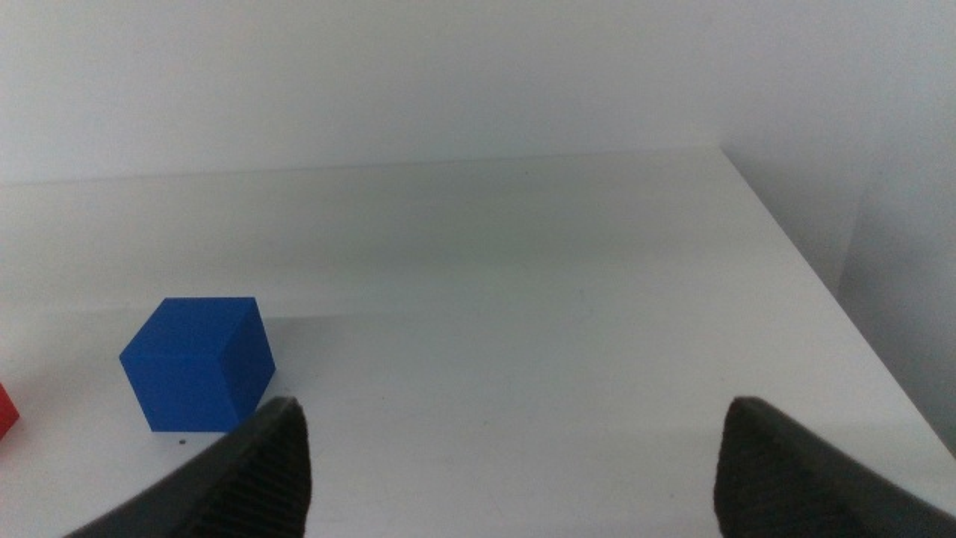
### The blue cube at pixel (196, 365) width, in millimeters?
76

